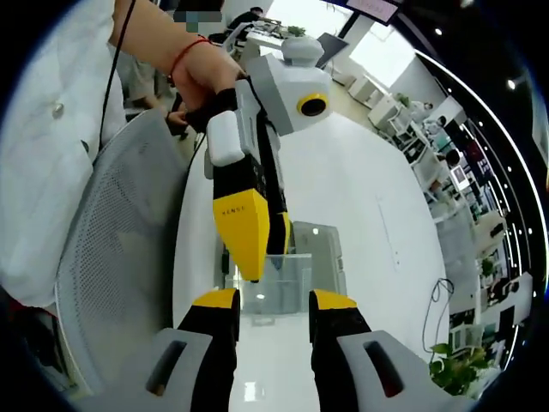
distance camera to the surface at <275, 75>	10.7 cm.
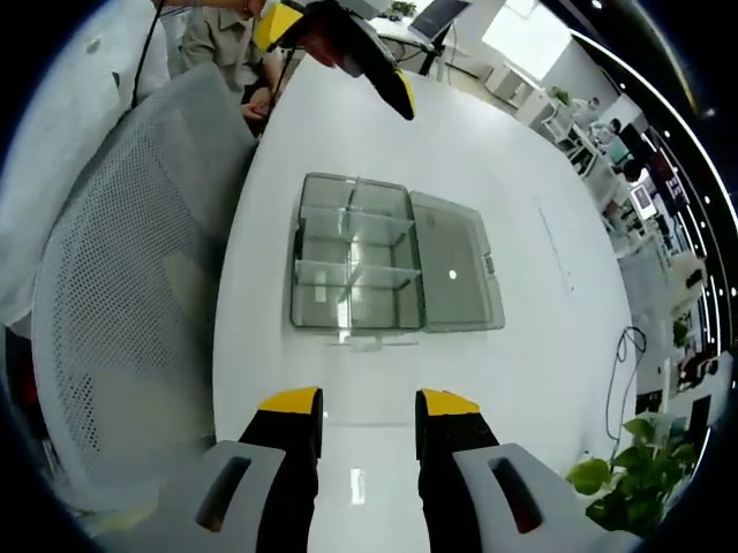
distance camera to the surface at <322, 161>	30.7 cm.
